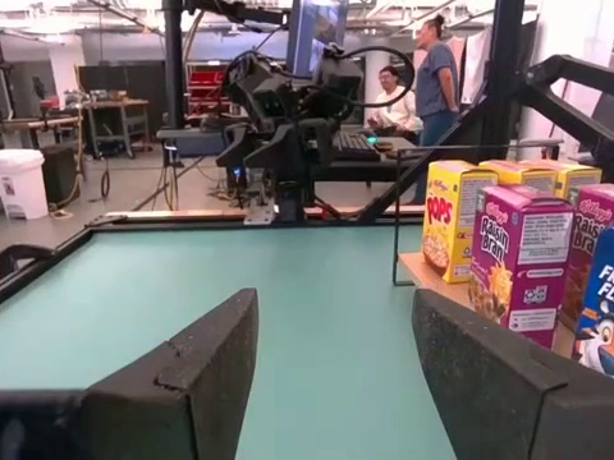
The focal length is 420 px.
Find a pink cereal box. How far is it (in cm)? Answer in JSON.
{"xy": [521, 235], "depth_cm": 29.4}
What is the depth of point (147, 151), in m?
5.200
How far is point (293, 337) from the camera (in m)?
0.439
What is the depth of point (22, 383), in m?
0.375
